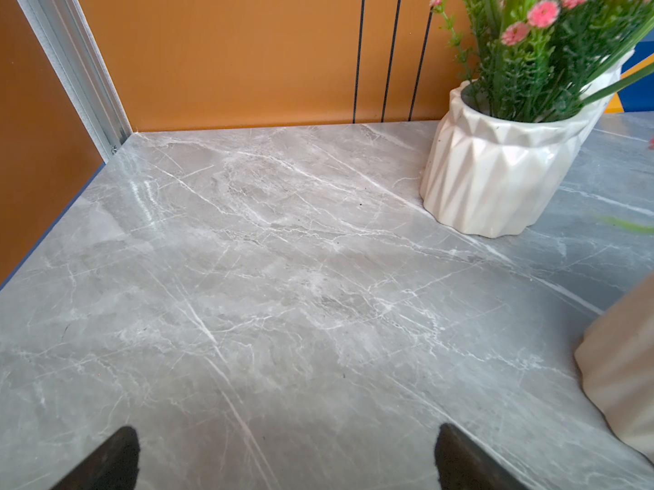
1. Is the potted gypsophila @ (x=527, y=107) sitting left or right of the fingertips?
Right, as far as I can tell.
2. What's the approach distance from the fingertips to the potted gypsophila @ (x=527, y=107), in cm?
14.2 centimetres from the fingertips.
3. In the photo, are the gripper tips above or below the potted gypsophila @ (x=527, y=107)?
The gripper tips appear below the potted gypsophila @ (x=527, y=107) in the photo.
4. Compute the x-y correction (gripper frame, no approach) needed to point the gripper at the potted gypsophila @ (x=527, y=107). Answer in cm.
Shift 14.3 centimetres to the right and 8.6 centimetres up.
